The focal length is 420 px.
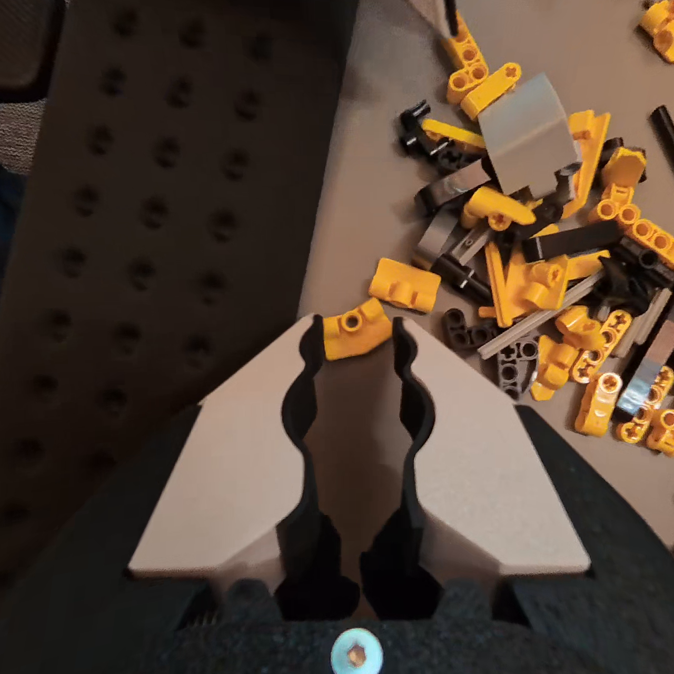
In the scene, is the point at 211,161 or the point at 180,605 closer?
the point at 180,605

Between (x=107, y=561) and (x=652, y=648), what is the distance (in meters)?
0.076

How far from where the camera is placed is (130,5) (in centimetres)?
15.9

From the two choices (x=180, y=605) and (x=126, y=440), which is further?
(x=126, y=440)

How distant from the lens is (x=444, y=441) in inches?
3.25

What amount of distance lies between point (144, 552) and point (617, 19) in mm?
234

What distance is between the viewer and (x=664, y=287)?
15.0cm

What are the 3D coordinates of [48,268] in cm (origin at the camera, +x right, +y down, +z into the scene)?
(-9.6, -2.1, 15.0)

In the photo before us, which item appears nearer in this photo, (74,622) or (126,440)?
(74,622)

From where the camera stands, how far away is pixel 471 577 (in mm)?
62

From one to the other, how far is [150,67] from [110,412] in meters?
0.117

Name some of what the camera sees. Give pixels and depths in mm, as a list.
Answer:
- black pegboard strip [187,187]: 150 mm

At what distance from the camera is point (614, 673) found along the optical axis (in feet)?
0.153

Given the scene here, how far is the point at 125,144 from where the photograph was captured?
0.153 metres

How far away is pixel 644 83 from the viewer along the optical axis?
0.165 meters

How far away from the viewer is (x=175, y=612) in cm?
5.7

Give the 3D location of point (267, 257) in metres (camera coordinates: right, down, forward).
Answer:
(-0.023, -0.026, 0.148)

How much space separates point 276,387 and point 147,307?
70 millimetres
